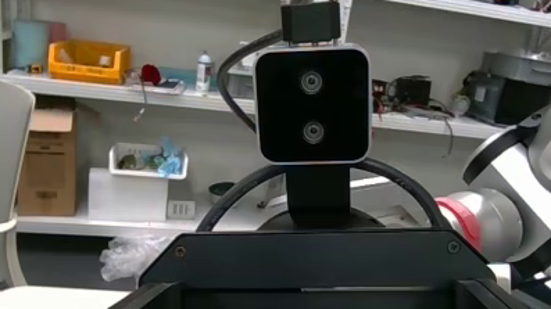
Input: Longest side of the black connector @ 321,21 — how long? Tell me briefly.
Output: Probably 0.02 metres.
Input: Let me know the depth of the black connector @ 321,21. Tell me briefly.
Output: Roughly 0.20 metres from the viewpoint.
